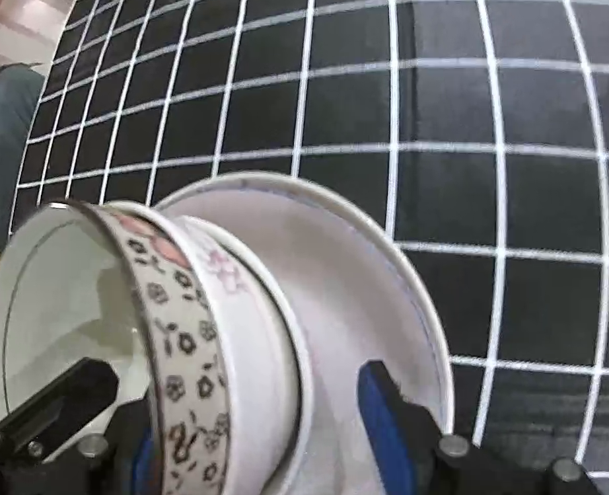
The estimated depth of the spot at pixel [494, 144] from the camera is 16 centimeters.
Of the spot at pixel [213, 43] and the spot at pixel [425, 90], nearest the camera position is the spot at pixel [425, 90].
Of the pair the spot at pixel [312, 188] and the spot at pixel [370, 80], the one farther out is the spot at pixel [370, 80].
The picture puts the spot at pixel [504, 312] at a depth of 15 centimeters.
